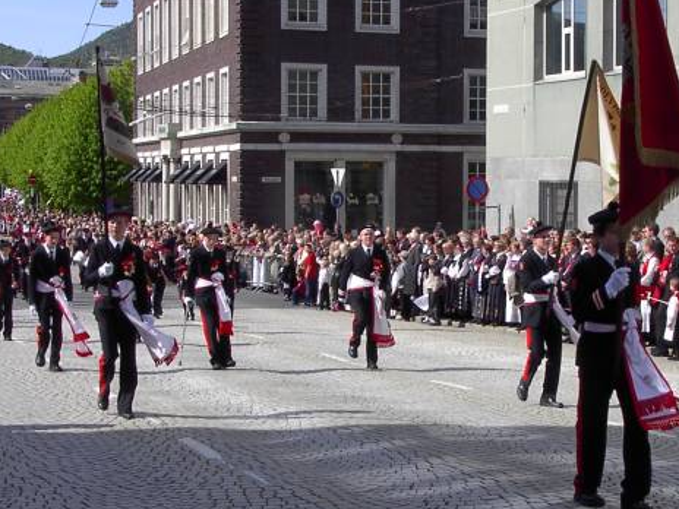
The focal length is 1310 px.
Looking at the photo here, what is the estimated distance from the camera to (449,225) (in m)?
56.2

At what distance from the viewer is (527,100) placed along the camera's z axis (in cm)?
3309

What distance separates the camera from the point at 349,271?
1884 cm

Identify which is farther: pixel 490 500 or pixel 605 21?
pixel 605 21

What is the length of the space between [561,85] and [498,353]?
39.9ft

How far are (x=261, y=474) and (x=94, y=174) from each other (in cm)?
6996

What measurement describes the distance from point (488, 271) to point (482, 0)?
107 ft

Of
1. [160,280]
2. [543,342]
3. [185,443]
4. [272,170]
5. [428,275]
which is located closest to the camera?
[185,443]

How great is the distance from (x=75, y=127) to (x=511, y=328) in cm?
5640

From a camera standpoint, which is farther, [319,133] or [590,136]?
[319,133]

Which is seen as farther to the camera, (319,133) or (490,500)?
(319,133)

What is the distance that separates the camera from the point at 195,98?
62.9 metres

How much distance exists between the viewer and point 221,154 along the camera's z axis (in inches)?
2253

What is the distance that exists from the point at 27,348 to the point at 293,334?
5010 mm

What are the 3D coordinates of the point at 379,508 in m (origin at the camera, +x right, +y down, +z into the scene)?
(0.28, 1.76, 9.11)

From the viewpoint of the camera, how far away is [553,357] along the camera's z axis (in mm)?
14465

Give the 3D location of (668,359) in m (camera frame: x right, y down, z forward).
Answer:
(5.09, 1.63, 20.08)

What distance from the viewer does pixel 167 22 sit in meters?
70.6

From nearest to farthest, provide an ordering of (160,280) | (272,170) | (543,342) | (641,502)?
(641,502), (543,342), (160,280), (272,170)

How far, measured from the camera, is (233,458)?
11.2 metres

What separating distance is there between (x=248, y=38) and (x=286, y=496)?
45.5 m

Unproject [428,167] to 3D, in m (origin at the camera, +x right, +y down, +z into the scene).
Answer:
(3.78, -3.72, 55.92)

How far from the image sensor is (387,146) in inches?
2184
